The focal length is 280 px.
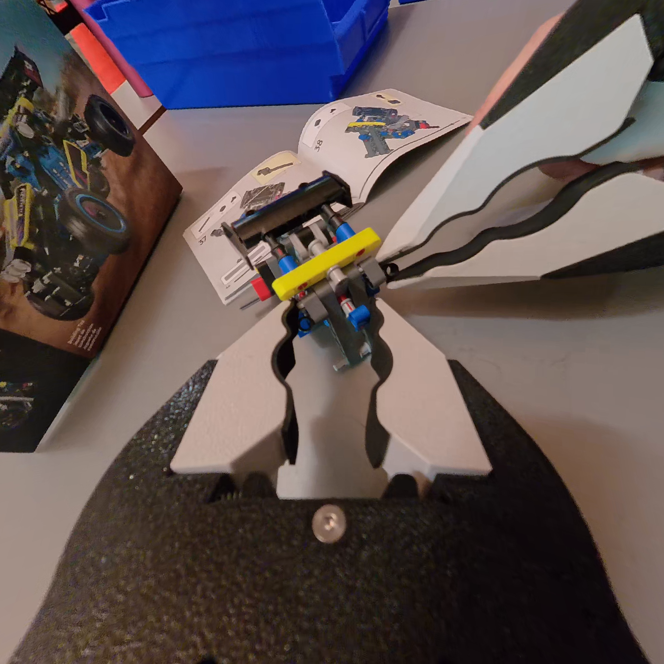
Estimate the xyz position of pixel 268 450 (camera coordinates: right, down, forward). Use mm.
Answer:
(-15, 29, 68)

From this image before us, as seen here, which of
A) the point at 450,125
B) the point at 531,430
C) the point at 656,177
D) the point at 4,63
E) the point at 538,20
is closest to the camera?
the point at 656,177

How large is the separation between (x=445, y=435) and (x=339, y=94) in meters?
0.37

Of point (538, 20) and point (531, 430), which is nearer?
point (531, 430)

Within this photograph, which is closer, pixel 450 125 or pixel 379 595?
pixel 379 595

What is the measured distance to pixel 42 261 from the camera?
18.0 cm

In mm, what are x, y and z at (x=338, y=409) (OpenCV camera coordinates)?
(4, 44, 159)

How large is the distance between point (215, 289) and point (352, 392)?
13.9 centimetres

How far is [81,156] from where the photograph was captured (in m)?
0.20

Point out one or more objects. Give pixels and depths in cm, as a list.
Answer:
- open instruction booklet (359, 144): 22.7 cm
- blue plastic bin (233, 46): 28.1 cm
- toy-car box (72, 215): 19.4 cm

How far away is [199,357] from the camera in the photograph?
0.20m

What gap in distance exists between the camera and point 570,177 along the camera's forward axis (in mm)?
129

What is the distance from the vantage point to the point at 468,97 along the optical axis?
255 millimetres

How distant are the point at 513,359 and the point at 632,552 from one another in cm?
8.5

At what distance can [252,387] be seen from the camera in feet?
0.28

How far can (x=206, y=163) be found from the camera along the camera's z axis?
305 millimetres

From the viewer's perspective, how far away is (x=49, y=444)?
192 mm

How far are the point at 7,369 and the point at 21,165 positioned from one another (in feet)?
0.41
